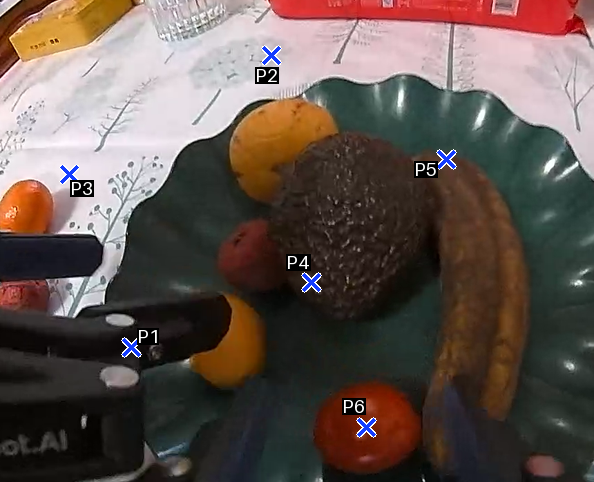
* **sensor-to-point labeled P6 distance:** 12.7 centimetres.
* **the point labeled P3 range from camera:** 29.0 centimetres.
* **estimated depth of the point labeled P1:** 9.0 centimetres.
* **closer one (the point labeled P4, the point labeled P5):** The point labeled P4.
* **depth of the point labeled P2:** 32.5 centimetres.
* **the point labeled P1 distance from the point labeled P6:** 8.0 centimetres.
